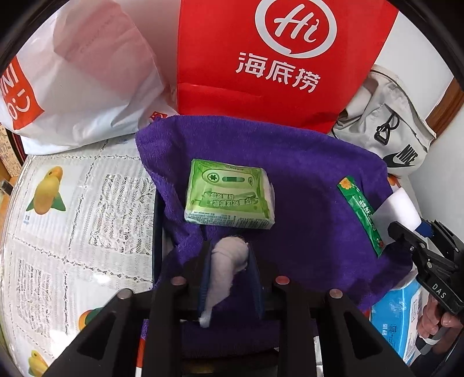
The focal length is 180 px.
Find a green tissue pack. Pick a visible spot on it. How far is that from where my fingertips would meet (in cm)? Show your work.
Where the fingertips would meet: at (228, 248), depth ~ 13.1 cm
Green tissue pack: at (229, 196), depth ~ 13.6 cm
Forward = object depth - fingertip depth = 13.6 - 13.1 = 0.5 cm
Right of the fingertips ~ 0.1 cm
Down from the fingertips ~ -3.9 cm
Straight-line distance = sqrt(forward**2 + right**2 + down**2) = sqrt(0.5**2 + 0.1**2 + (-3.9)**2) = 3.9 cm
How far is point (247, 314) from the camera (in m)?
0.123
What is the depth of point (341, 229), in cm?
17.9
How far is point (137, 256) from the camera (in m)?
0.132
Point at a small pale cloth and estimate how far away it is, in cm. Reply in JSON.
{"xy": [226, 273], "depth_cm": 9.8}
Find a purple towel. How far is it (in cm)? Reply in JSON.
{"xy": [304, 186], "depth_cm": 19.4}
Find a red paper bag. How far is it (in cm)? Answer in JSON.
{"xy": [275, 58], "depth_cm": 13.6}
